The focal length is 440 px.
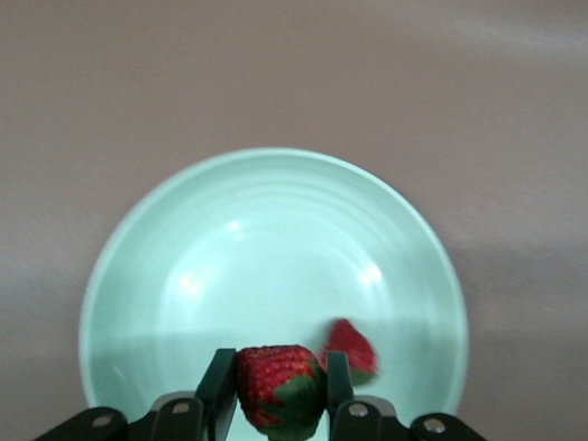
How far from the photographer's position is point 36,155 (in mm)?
259

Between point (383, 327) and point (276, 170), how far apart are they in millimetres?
107

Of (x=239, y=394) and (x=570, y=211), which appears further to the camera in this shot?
(x=570, y=211)

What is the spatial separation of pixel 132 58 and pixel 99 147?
5.8 centimetres

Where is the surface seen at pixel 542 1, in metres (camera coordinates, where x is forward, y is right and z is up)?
(0.279, 0.163, 0.143)

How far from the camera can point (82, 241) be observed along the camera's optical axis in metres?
0.254

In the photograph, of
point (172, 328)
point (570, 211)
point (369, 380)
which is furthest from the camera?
point (570, 211)

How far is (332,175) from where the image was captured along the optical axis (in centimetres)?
24.0

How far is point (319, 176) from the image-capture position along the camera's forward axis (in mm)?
242

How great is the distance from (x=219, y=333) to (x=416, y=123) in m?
0.172

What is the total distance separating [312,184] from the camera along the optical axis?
0.803 feet

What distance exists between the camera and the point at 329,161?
234 millimetres

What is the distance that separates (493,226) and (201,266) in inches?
6.90

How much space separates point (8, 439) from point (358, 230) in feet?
0.739

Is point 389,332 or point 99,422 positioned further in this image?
point 389,332

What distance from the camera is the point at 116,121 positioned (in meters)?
0.263

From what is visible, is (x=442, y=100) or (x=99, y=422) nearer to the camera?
(x=99, y=422)

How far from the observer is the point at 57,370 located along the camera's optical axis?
245mm

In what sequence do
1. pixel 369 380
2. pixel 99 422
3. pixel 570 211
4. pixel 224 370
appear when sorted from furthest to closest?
pixel 570 211
pixel 369 380
pixel 224 370
pixel 99 422

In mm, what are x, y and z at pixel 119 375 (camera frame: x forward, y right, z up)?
(229, -92, -81)

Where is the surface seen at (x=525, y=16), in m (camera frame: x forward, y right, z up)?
(0.278, 0.151, 0.133)

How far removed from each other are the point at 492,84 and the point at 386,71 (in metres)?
0.068

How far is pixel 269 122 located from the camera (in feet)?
0.869
